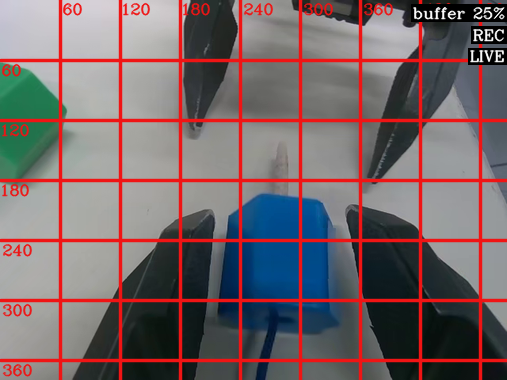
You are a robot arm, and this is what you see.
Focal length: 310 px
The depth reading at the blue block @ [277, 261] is 7.6 centimetres.
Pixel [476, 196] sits 13.2 centimetres from the camera.
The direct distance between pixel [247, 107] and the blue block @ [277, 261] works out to 8.8 centimetres.
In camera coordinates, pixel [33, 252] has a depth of 9.9 centimetres.
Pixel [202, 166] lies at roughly 12.3 centimetres from the camera.
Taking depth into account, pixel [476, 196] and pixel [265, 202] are 10.4 centimetres apart.
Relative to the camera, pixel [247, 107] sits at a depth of 14.4 centimetres.
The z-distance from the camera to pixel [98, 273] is 9.7 centimetres.
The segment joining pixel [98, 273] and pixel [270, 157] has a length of 7.5 centimetres.
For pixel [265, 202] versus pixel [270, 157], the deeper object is pixel [270, 157].
